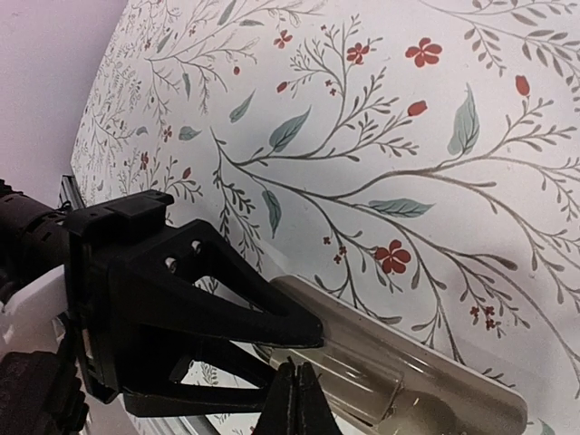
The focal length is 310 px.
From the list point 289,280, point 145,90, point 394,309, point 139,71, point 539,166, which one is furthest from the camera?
point 139,71

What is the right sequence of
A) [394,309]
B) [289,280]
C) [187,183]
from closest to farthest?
[394,309], [289,280], [187,183]

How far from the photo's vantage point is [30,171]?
0.48 metres

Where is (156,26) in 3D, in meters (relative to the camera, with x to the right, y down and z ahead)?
(-0.165, -0.231, 0.305)

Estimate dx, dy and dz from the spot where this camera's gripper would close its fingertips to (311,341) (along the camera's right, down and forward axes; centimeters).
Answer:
(0.6, -0.5, 1.7)

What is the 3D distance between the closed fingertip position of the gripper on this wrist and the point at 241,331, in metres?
0.02

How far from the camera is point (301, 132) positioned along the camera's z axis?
16.2 centimetres

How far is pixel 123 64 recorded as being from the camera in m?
0.36

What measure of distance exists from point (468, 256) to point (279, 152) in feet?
0.36

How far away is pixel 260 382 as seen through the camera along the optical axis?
0.445ft

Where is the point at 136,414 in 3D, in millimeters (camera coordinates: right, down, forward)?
(-72, 92, 111)

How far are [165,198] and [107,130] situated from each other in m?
0.30

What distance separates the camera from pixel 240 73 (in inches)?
7.72

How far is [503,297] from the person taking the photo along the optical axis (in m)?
0.10

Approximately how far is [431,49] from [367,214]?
0.08 m

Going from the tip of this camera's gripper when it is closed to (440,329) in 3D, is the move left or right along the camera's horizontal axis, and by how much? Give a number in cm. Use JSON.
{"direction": "right", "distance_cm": 6.0}

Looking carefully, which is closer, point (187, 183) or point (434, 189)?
point (434, 189)

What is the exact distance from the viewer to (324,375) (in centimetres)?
11.6

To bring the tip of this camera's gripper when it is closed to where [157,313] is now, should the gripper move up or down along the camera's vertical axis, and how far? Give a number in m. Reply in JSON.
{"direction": "up", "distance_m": 0.018}

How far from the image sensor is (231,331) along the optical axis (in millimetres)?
103

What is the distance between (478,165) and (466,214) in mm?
20

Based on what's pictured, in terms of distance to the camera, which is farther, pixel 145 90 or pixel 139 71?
pixel 139 71

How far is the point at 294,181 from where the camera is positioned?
0.16 m

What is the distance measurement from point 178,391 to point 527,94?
0.638 feet

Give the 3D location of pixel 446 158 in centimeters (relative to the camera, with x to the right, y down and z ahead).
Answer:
(6.4, -2.4, 11.6)

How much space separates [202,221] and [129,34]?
0.41m

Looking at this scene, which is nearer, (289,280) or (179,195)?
(289,280)
